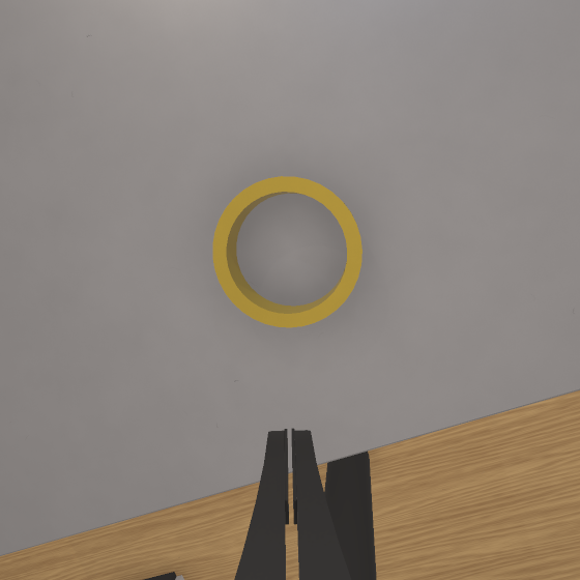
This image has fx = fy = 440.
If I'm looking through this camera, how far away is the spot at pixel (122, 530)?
42.8 inches
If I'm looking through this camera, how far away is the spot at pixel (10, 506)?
14.5 inches
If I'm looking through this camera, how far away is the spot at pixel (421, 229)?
11.1 inches
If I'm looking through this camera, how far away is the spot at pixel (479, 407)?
11.6 inches
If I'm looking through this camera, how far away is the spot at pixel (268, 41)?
10.8 inches
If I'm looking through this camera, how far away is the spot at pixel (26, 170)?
12.3 inches
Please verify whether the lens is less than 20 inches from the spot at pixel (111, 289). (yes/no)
yes
